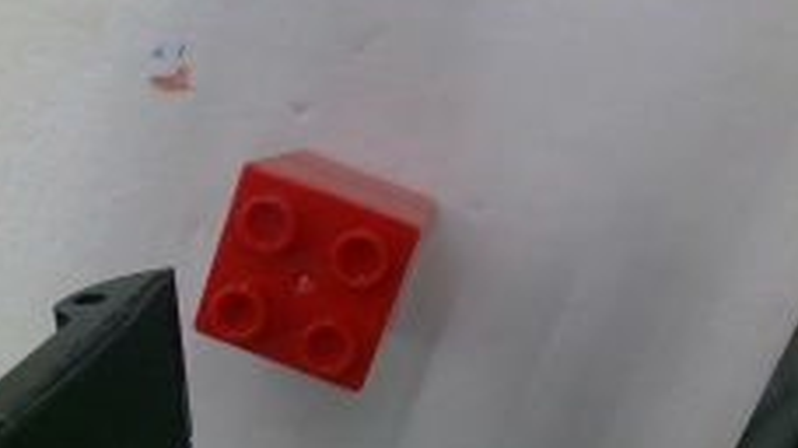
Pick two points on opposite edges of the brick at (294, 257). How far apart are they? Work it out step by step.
True size ≈ 3.1 cm
Edge pixels: (226, 230), (398, 298)
Size in the image = √((398 − 226)² + (298 − 230)²) = 185 px
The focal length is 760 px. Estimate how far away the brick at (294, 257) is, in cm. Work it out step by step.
Depth = focal length × true size ÷ size in the image = 760 × 3.1 ÷ 185 = 12.7 cm
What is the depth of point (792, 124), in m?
0.151
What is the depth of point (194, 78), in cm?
15.9
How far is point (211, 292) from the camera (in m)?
0.128
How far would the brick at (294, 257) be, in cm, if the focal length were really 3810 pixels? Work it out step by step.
Depth = focal length × true size ÷ size in the image = 3810 × 3.1 ÷ 185 = 63.8 cm
